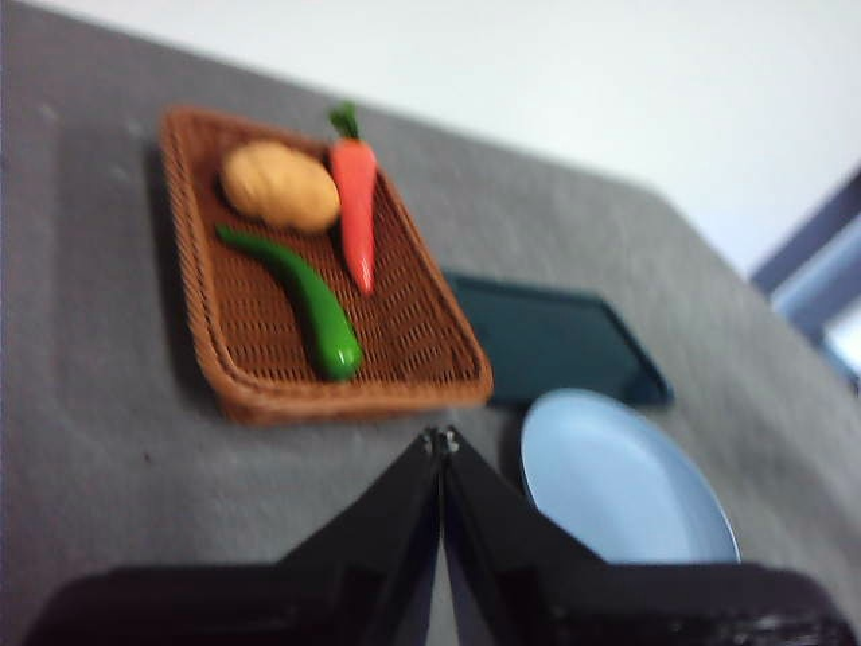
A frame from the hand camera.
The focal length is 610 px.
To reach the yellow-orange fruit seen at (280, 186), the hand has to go left.
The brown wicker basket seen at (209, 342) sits 32 centimetres from the camera.
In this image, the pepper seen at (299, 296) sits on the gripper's left.
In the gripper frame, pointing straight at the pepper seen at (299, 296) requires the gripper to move down.
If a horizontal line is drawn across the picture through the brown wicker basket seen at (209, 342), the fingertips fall below it.
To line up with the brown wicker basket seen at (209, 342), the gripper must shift left.
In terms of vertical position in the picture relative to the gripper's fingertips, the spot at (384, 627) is further down.
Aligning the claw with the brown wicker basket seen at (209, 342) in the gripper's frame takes 12 centimetres to the left and 5 centimetres down.
